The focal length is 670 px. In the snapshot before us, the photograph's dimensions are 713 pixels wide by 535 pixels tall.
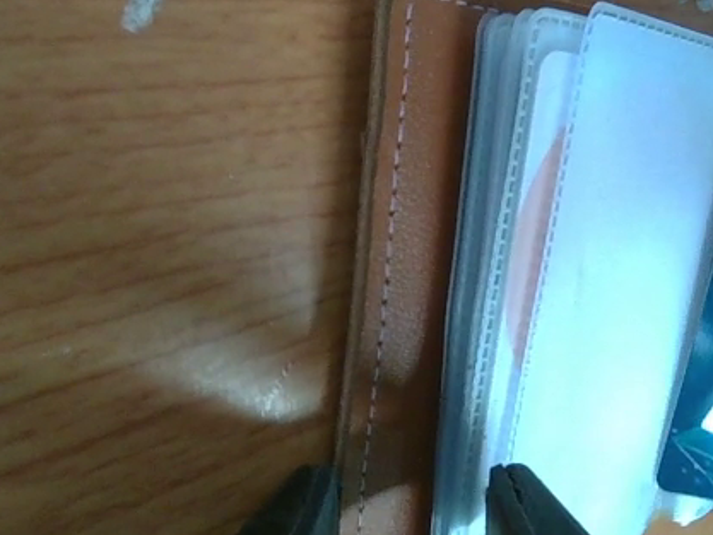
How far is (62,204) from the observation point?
0.071 metres

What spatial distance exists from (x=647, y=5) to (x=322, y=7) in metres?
0.064

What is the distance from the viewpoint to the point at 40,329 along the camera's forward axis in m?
0.073

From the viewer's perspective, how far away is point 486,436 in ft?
0.315

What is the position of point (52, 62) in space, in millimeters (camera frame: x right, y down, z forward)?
(-30, -20, 68)

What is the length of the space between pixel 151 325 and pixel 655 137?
75 mm

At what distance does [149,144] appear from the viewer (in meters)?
0.074

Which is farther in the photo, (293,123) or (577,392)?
(577,392)

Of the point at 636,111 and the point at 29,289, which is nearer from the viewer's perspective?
the point at 29,289

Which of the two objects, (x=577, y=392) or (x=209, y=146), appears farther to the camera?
(x=577, y=392)

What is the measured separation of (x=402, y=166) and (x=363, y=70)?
13mm

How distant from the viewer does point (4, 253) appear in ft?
0.228

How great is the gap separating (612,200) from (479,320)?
0.089 feet

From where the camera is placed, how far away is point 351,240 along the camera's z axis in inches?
3.58

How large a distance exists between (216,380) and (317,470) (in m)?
0.018

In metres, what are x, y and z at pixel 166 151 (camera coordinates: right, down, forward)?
(-0.021, -0.013, 0.075)

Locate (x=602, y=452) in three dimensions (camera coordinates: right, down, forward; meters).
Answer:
(0.042, 0.031, 0.111)

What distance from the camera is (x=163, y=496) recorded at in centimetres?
8.5

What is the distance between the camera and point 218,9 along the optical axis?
0.075 meters

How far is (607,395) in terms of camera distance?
0.351ft
